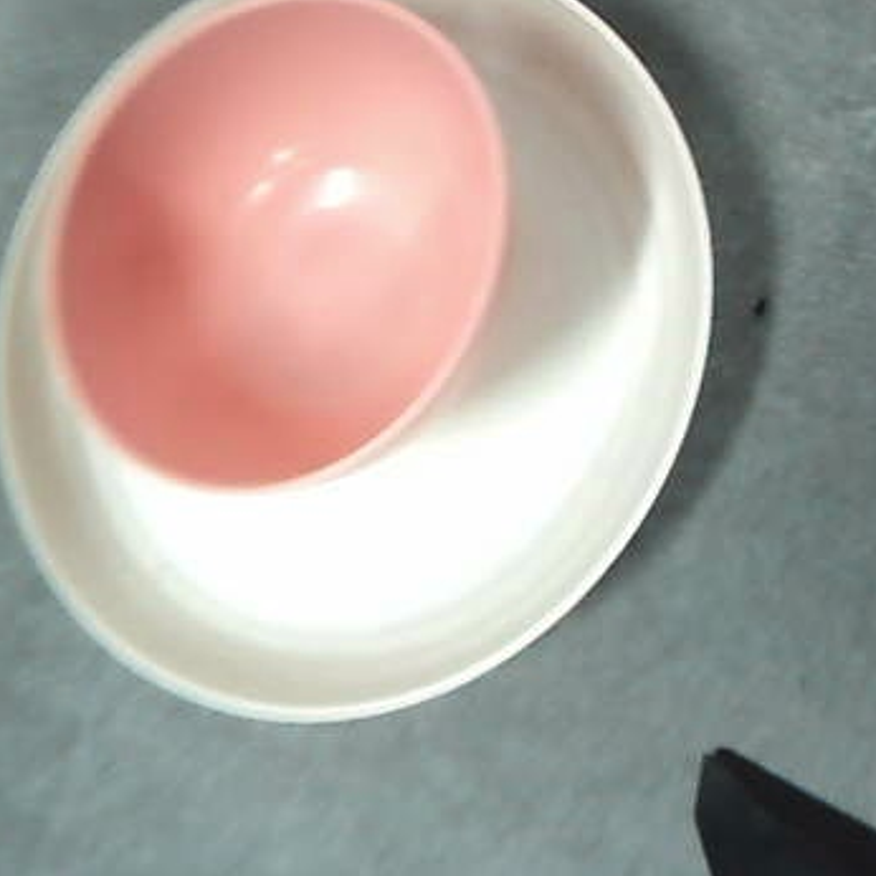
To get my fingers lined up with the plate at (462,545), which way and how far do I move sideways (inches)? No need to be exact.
2 right
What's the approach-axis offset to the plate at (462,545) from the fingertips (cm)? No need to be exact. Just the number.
17
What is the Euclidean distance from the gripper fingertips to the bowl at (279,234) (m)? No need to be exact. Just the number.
0.23
